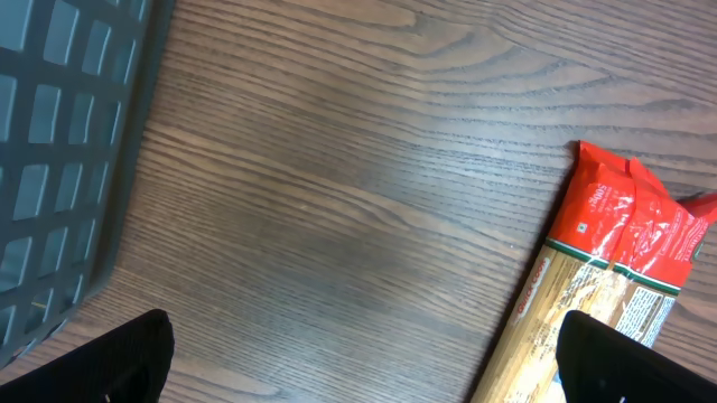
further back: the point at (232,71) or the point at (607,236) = point at (232,71)
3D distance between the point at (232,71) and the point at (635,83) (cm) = 27.1
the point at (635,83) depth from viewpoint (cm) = 23.6
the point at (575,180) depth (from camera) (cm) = 23.4
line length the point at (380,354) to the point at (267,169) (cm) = 15.7
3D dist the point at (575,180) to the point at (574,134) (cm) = 3.2
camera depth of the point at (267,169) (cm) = 25.9
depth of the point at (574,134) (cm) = 24.2
